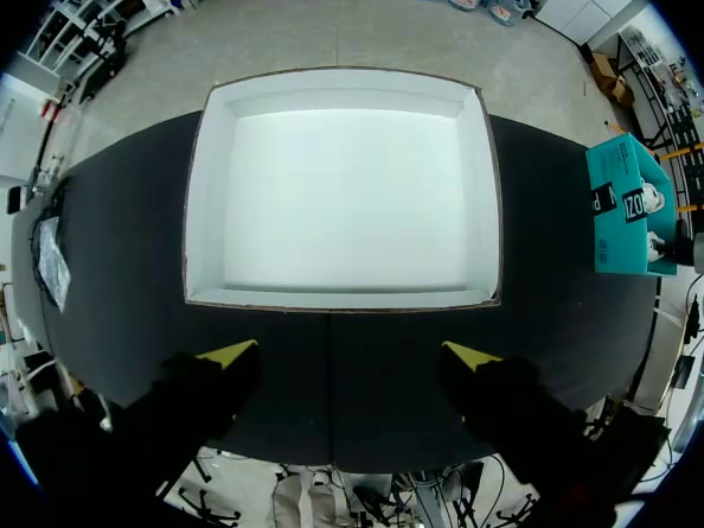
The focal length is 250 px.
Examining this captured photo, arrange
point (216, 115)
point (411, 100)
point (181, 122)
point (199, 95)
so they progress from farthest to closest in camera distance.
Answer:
point (199, 95) > point (181, 122) > point (411, 100) > point (216, 115)

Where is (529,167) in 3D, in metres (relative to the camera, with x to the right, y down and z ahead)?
(0.326, -0.173, 0.348)

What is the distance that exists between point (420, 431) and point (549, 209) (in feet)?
1.543

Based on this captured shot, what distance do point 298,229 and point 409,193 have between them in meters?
0.168

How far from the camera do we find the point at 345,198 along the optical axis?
34.6cm

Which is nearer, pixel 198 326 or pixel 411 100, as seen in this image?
pixel 411 100

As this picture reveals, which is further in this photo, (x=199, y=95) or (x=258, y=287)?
(x=199, y=95)

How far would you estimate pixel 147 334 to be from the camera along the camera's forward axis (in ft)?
1.172

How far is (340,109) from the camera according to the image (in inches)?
13.39

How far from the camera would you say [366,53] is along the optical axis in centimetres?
107.7

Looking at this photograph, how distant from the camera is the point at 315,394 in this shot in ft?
1.183

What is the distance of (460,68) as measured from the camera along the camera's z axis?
3.528 feet

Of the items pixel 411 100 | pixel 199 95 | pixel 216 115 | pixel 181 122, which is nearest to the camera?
pixel 216 115

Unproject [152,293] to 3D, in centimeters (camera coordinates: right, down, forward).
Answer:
(-37.3, 5.8, 35.5)

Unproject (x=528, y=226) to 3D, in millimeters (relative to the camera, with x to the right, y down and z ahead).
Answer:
(306, -64, 352)

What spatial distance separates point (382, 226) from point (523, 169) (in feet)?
0.953

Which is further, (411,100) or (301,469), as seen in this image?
(301,469)

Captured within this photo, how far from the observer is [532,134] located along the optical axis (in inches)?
13.58

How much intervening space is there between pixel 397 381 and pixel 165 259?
0.447 m

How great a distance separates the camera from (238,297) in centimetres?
27.9

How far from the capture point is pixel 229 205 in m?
0.345

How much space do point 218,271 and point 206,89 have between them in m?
1.509

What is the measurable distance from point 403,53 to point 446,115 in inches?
49.57
